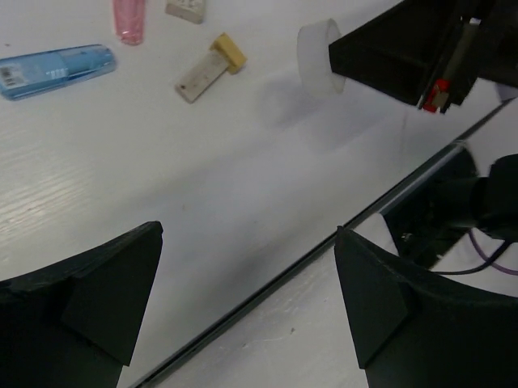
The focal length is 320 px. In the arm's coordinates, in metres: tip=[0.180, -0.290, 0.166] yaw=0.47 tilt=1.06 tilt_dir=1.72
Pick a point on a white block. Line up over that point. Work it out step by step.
White block: at (189, 11)
Spot straight below the gripper: (170, 229)
Error right in the picture ≈ 0.005 m
Error up in the picture ≈ 0.195 m
Picture right, in the arm's axes = (cos(yaw), sin(yaw)) = (cos(0.47), sin(0.47)) = (0.892, 0.453)
Picture up, in the arm's axes = (-sin(yaw), cos(yaw)) = (-0.453, 0.892)
Move = error right · picture right + error up · picture up = 0.005 · (0.892, 0.453) + 0.195 · (-0.453, 0.892) = (-0.084, 0.176) m
Target = tip + move = (0.180, -0.290) + (-0.084, 0.176) = (0.096, -0.114) m
Length of the move = √((-0.084)² + 0.176²) = 0.195 m
Lined up already (within 0.02 m)? 0.195 ≥ 0.02, so no
